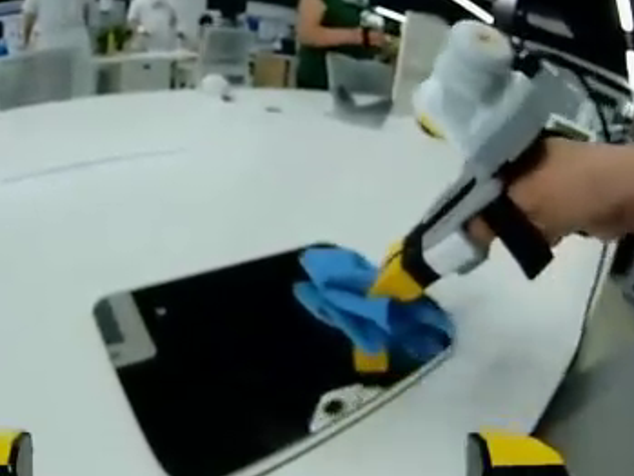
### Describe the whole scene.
A hand holds a grey and white gripper device with yellow tips, pressing a blue cloth against a flat, glossy black panel on a white table. Chairs and several people are visible in the blurry background, in what looks like an office or lab. Two more yellow gripper tips show at the bottom edge of the picture.

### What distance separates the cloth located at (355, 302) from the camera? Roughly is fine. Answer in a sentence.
The cloth located at (355, 302) appears at a camera distance of 28 centimeters.

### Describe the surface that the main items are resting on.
They are on a large, smooth white tabletop.

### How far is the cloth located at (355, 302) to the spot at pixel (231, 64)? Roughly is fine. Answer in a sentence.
The cloth located at (355, 302) and the spot at pixel (231, 64) are 341 centimeters apart.

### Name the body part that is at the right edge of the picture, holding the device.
A person's hand and forearm

